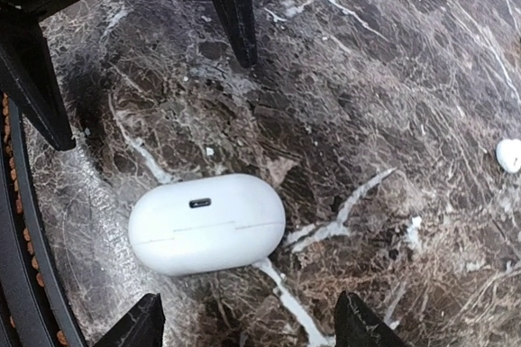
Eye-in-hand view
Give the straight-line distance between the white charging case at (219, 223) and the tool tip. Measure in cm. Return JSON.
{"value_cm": 3.7}
